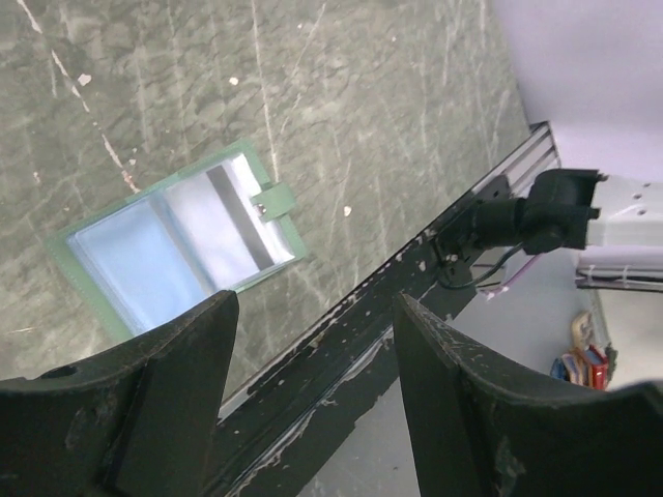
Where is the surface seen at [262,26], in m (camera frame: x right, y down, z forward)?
(-0.060, -0.200, 0.358)

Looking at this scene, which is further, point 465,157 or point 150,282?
point 465,157

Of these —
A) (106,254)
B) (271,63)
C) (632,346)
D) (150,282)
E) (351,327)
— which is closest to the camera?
(106,254)

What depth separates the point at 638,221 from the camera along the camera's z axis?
1.279 feet

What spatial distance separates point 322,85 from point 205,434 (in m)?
0.361

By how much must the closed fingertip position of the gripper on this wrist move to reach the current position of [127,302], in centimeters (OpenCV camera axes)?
(-14.0, 1.7, 12.7)

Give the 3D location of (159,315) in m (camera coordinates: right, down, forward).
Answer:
(-0.122, 0.046, 0.287)

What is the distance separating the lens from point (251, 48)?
0.350 m

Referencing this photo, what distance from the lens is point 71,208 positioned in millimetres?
265

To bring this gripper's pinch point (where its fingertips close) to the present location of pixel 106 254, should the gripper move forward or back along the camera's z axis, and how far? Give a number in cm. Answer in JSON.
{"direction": "forward", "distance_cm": 11.5}

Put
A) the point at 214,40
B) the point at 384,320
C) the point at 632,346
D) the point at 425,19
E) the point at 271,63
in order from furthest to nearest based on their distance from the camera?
the point at 632,346
the point at 425,19
the point at 271,63
the point at 214,40
the point at 384,320

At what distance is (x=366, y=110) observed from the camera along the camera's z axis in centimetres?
43.4

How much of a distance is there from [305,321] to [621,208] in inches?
13.07

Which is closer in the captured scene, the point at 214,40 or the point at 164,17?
the point at 164,17

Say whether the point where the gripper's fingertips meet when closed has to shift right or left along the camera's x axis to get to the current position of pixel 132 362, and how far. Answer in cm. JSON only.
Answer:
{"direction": "left", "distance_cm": 4.0}

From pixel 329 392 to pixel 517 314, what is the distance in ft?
1.212

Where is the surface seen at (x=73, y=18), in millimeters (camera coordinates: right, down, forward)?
(-172, -156, 268)

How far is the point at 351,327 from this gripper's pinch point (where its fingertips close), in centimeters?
27.0

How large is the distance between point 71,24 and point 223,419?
30.6 cm

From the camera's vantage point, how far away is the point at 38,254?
0.831ft

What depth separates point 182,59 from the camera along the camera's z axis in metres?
0.314

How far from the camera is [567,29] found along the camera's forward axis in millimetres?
610

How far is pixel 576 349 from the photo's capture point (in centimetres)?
73.1

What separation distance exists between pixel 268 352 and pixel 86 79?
0.812 ft

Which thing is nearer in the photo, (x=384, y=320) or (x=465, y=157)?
(x=384, y=320)

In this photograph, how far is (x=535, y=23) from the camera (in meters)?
0.629

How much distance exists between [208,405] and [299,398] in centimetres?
27.7
